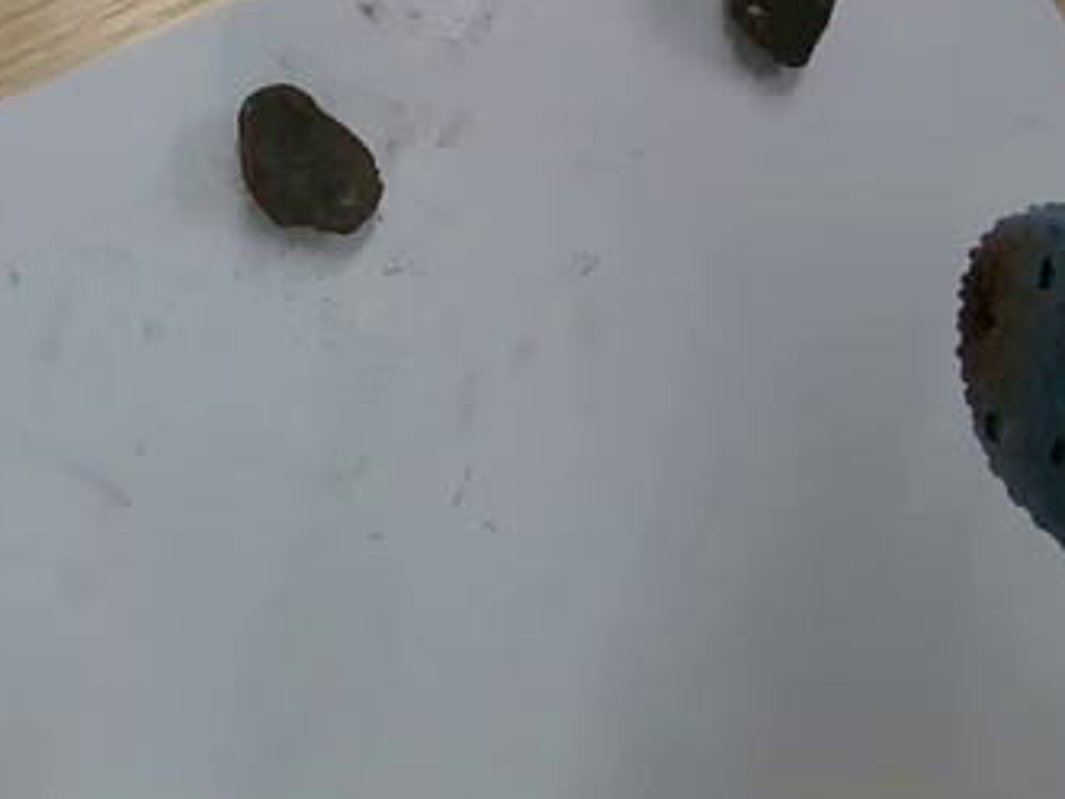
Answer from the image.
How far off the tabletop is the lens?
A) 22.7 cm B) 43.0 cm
A

